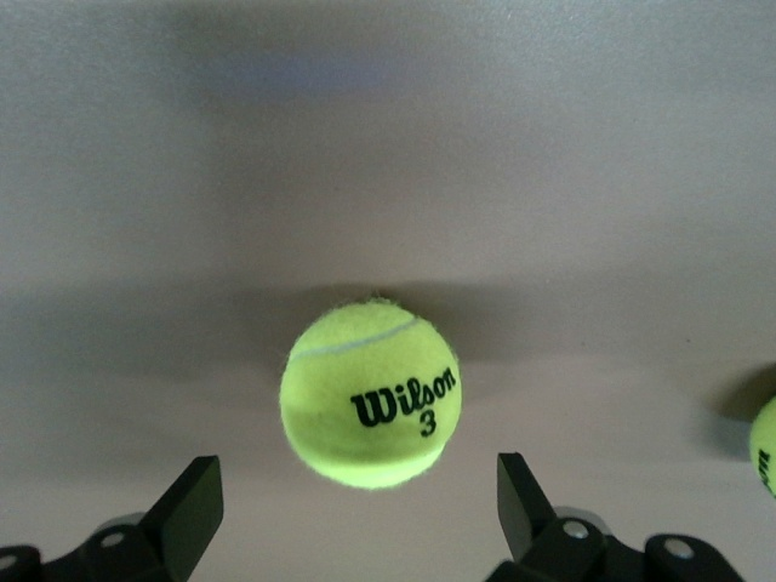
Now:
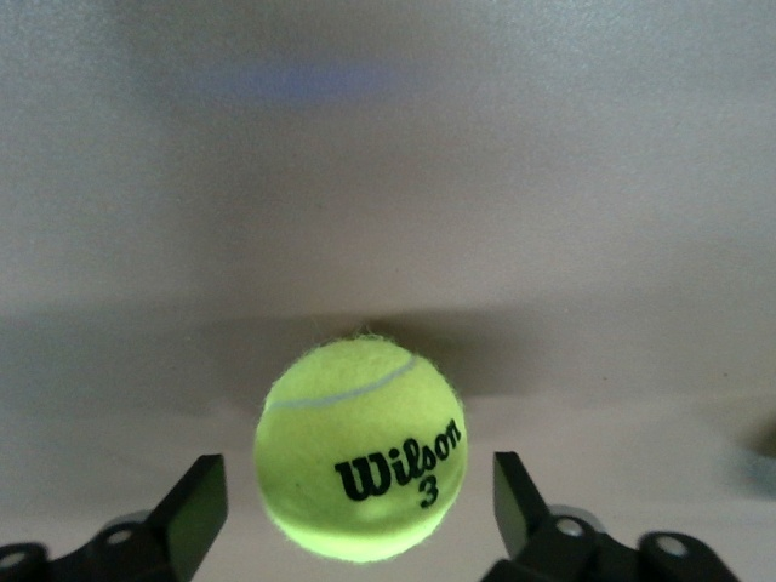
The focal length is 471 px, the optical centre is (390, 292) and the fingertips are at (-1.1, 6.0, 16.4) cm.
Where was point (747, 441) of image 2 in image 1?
[710, 403]
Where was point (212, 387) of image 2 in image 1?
[239, 348]
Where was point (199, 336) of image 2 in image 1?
[230, 304]
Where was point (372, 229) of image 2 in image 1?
[381, 209]
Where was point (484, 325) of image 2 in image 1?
[476, 294]
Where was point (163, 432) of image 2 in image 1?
[193, 389]
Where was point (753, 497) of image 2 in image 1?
[719, 457]
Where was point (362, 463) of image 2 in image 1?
[373, 395]
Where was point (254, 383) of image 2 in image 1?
[276, 343]
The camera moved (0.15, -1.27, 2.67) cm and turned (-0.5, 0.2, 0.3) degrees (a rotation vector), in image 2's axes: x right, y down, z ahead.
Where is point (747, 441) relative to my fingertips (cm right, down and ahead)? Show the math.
Same point in image 1: (710, 403)
Lens distortion: small
Without the rotation = (710, 403) rotated by (0.5, -0.2, -0.3) degrees = (708, 397)
Shift in y = 397 - 441 = -44 px
Pixels from centre = 397 - 292 = 105 px
Depth = (focal length * move down - pixels from centre * move ahead) / shift = (471 * (-1.27) - 105 * 2.67) / (-44) = (-598.17 - 280.35) / (-44) = -878.52 / (-44) = 20.0 cm
Right of the camera ≈ 15.4 cm
Down from the camera ≈ 6.4 cm
Offset = (right, down, depth) - fingertips = (15.4, 6.4, 20.0) - (-1.1, 6.0, 16.4) = (16.5, 0.4, 3.6) cm
Between the fingers? no
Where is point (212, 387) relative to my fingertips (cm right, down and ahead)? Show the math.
Same point in image 1: (239, 348)
Lens distortion: small
Without the rotation = (239, 348) rotated by (0.5, -0.2, -0.3) degrees = (238, 345)
Shift in y = 345 - 387 = -42 px
Pixels from centre = 345 - 292 = 53 px
Depth = (focal length * move down - pixels from centre * move ahead) / shift = (471 * (-1.27) - 53 * 2.67) / (-42) = (-598.17 - 141.51) / (-42) = -739.68 / (-42) = 17.6 cm
Right of the camera = (x - centre x) * depth / focal length = (212 - 390) * 17.6 / 471 = -6.7 cm
Down from the camera = (y - centre y) * depth / focal length = (387 - 292) * 17.6 / 471 = 3.5 cm
Offset = (right, down, depth) - fingertips = (-6.7, 3.5, 17.6) - (-1.1, 6.0, 16.4) = (-5.6, -2.5, 1.2) cm
Between the fingers? no
